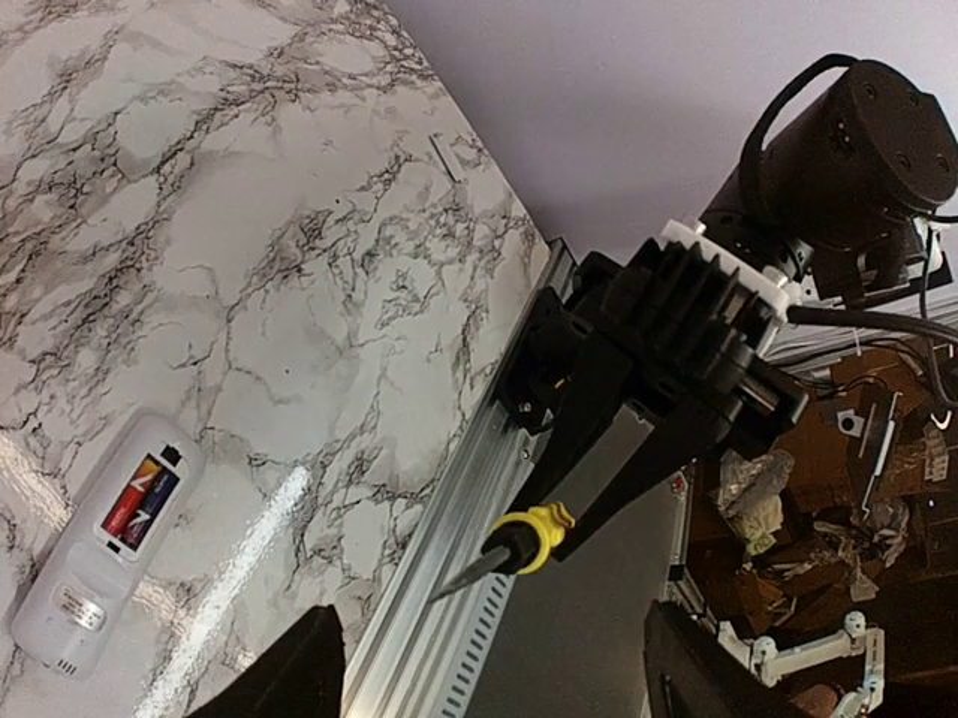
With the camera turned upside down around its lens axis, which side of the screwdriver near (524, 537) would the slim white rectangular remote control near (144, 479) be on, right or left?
right
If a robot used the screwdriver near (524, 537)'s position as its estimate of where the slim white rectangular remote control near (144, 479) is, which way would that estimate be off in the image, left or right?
right
